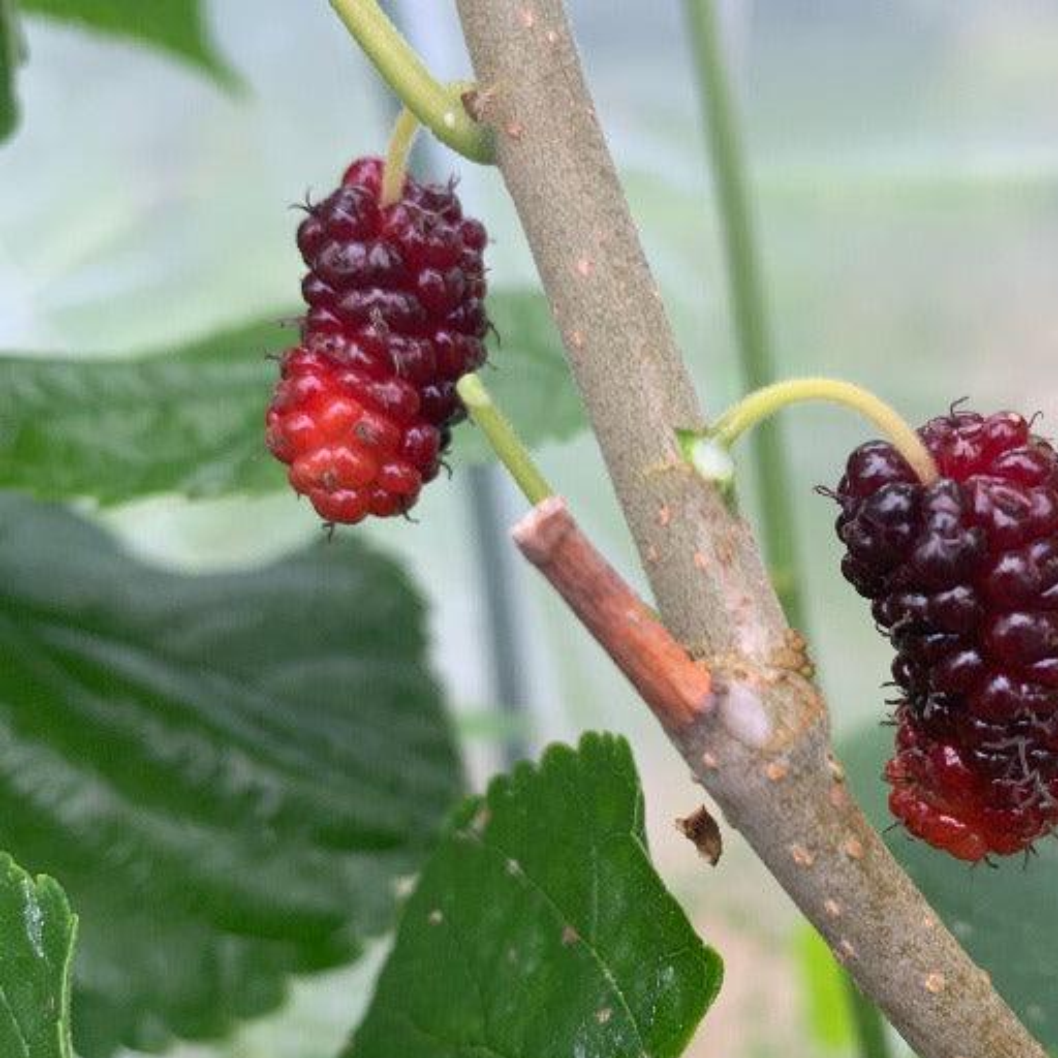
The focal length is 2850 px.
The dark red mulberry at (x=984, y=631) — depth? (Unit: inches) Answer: About 6.9 in.
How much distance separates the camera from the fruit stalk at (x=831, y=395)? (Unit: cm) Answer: About 16.8 cm.
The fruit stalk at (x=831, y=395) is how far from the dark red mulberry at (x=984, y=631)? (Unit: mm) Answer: About 18 mm.
